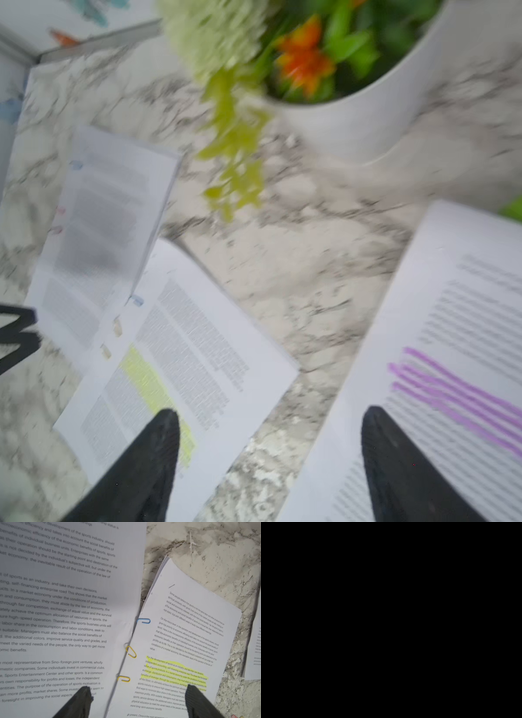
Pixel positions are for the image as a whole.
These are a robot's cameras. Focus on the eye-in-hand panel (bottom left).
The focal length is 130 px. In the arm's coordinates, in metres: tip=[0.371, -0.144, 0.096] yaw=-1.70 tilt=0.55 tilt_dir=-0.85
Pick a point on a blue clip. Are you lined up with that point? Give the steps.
Blue clip: at (143, 620)
Going straight down, the gripper lands at: (112, 655)
Error right in the image ≈ 0.046 m
Error up in the image ≈ 0.042 m
Image right, in the arm's axes = (cos(yaw), sin(yaw)) = (cos(-1.70), sin(-1.70)) = (-0.129, -0.992)
Image up, in the arm's axes = (-sin(yaw), cos(yaw)) = (0.992, -0.129)
Move = error right · image right + error up · image up = 0.046 · (-0.129, -0.992) + 0.042 · (0.992, -0.129) = (0.036, -0.051) m
Target = tip + move = (0.371, -0.144) + (0.036, -0.051) = (0.407, -0.195) m
Length of the move = √(0.036² + (-0.051)²) = 0.062 m
Lined up (within 0.02 m)? 0.062 ≥ 0.02, so no
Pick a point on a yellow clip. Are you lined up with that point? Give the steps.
Yellow clip: at (131, 651)
Going straight down, the gripper lands at: (112, 655)
Error right in the image ≈ 0.027 m
Error up in the image ≈ 0.001 m
Image right, in the arm's axes = (cos(yaw), sin(yaw)) = (cos(-1.70), sin(-1.70)) = (-0.129, -0.992)
Image up, in the arm's axes = (-sin(yaw), cos(yaw)) = (0.992, -0.129)
Move = error right · image right + error up · image up = 0.027 · (-0.129, -0.992) + 0.001 · (0.992, -0.129) = (-0.002, -0.027) m
Target = tip + move = (0.371, -0.144) + (-0.002, -0.027) = (0.369, -0.171) m
Length of the move = √((-0.002)² + (-0.027)²) = 0.027 m
Lined up (within 0.02 m)? 0.027 ≥ 0.02, so no
